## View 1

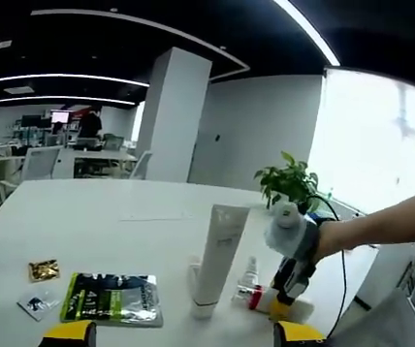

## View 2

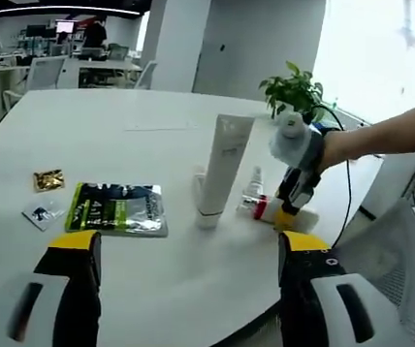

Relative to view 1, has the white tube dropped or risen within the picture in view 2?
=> Risen.
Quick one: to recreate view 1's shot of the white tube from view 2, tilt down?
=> No.
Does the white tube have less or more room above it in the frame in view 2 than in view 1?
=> Less.
